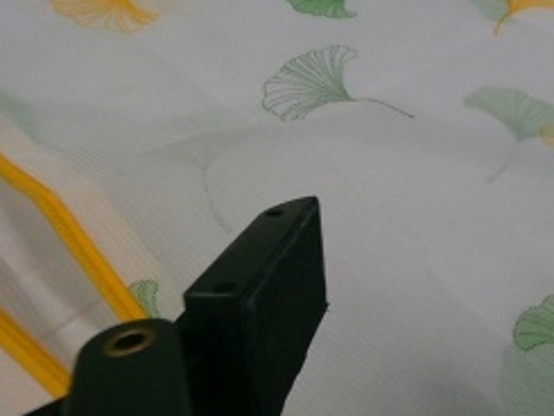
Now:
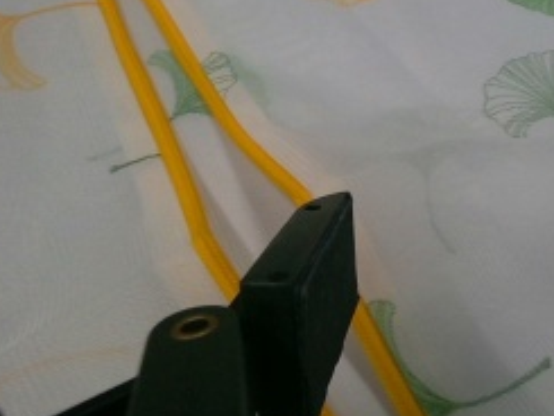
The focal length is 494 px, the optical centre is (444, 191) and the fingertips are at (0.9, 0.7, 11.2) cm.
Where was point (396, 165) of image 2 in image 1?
[170, 163]
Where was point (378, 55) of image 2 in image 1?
[158, 71]
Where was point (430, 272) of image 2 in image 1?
[199, 249]
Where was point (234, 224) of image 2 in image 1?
out of view
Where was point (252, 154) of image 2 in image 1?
[11, 177]
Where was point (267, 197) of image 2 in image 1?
[31, 214]
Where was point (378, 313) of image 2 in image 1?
[140, 293]
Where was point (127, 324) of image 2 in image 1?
out of view
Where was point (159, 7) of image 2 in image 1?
out of view
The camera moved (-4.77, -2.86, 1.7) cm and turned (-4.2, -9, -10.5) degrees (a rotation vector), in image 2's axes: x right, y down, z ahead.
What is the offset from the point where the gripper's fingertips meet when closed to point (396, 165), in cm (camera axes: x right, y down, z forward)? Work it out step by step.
In image 1: (170, 163)
Lens distortion: small
With the camera's turn undone = (170, 163) rotated by (4.2, 9, 10.5) degrees = (274, 90)
Parallax in x = 274 - 396 = -122 px
Pixels from centre = 274 - 444 = -170 px
Depth = (focal length · move right - pixels from centre · move ahead) / parallax = (494 · (-4.77) - (-170) · 1.7) / (-122) = (-2356.38 - (-289)) / (-122) = -2067.38 / (-122) = 16.9 cm
Right of the camera = (x - centre x) · depth / focal length = (396 - 444) · 16.9 / 494 = -1.6 cm
Down from the camera = (y - centre y) · depth / focal length = (165 - 191) · 16.9 / 494 = -0.9 cm
Offset = (right, down, depth) - fingertips = (-1.6, -0.9, 16.9) - (0.9, 0.7, 11.2) = (-2.5, -1.6, 5.7) cm
Would closing now pinch that exact spot? no
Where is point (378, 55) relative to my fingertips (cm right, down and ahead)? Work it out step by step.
In image 1: (158, 71)
Lens distortion: small
With the camera's turn undone = (158, 71) rotated by (4.2, 9, 10.5) degrees = (276, 1)
Parallax in x = 276 - 378 = -102 px
Pixels from centre = 276 - 444 = -168 px
Depth = (focal length · move right - pixels from centre · move ahead) / parallax = (494 · (-4.77) - (-168) · 1.7) / (-102) = (-2356.38 - (-285.6)) / (-102) = -2070.78 / (-102) = 20.3 cm
Right of the camera = (x - centre x) · depth / focal length = (378 - 444) · 20.3 / 494 = -2.7 cm
Down from the camera = (y - centre y) · depth / focal length = (55 - 191) · 20.3 / 494 = -5.6 cm
Offset = (right, down, depth) - fingertips = (-2.7, -5.6, 20.3) - (0.9, 0.7, 11.2) = (-3.6, -6.3, 9.1) cm
Would closing now pinch that exact spot? no
